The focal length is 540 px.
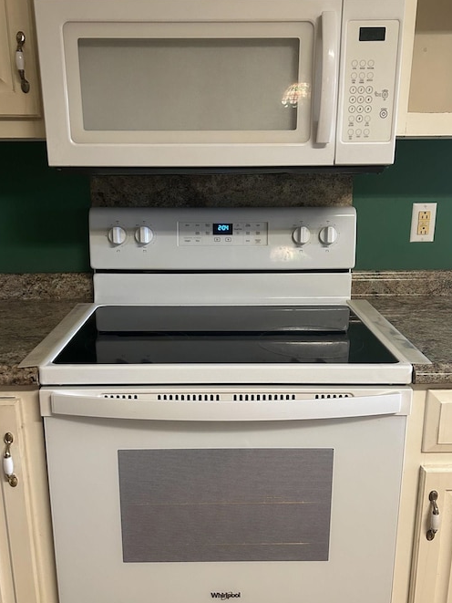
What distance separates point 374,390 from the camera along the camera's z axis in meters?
1.09

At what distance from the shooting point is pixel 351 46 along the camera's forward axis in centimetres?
117

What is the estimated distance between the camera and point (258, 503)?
3.66 feet

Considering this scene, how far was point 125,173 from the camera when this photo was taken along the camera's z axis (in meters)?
1.34

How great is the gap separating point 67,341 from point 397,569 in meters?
0.90

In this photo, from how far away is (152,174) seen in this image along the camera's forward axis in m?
1.51

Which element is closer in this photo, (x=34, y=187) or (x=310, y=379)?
(x=310, y=379)

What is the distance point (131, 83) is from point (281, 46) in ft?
1.08

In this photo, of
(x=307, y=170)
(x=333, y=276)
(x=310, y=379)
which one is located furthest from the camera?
(x=333, y=276)

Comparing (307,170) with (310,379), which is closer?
(310,379)

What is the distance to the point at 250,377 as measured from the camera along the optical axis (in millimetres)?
1068

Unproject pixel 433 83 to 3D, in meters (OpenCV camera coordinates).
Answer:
(0.57, -0.60, 1.55)

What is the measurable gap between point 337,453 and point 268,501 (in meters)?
0.17

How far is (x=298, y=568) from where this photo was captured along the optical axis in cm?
116

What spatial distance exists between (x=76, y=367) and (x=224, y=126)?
0.61m

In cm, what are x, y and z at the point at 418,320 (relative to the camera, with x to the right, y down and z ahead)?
(49, 5, 140)

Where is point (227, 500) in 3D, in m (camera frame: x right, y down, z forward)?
(0.00, 0.41, 1.11)

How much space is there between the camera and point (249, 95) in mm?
1210

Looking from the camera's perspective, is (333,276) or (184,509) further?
(333,276)

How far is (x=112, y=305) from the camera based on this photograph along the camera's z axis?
154 centimetres

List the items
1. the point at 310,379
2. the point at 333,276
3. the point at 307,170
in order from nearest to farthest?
1. the point at 310,379
2. the point at 307,170
3. the point at 333,276

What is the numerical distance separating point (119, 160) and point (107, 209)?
0.32 meters

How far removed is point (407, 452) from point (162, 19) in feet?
3.39
